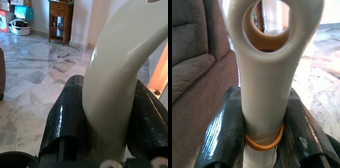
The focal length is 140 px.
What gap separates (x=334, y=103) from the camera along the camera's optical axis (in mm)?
1065

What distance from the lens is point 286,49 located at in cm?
6.4

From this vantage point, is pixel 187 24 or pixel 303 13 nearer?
pixel 303 13

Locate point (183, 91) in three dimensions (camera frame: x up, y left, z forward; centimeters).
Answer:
(-3.4, 34.7, 66.1)

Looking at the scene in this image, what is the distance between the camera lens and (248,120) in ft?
0.207

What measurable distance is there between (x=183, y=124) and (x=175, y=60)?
395mm

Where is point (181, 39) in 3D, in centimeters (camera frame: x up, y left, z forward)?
(25.4, 42.5, 79.2)

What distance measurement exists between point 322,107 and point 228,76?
714mm

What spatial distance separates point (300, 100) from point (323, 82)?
4.403 ft

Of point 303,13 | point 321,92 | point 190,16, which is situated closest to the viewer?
point 303,13

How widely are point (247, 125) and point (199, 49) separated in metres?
0.855

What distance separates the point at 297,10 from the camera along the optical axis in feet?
0.206

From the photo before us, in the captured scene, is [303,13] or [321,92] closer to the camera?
[303,13]

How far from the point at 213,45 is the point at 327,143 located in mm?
906

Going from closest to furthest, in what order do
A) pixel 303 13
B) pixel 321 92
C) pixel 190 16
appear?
pixel 303 13, pixel 190 16, pixel 321 92

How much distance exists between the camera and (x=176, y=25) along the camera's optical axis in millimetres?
788

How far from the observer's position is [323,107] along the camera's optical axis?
41.48 inches

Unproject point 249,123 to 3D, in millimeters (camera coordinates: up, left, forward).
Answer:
(-18, 3, 64)

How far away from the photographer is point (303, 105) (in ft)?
0.219

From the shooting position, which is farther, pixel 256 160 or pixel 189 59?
pixel 189 59

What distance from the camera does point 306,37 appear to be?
0.214ft

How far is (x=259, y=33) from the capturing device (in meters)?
0.072

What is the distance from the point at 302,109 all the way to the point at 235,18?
0.161 ft
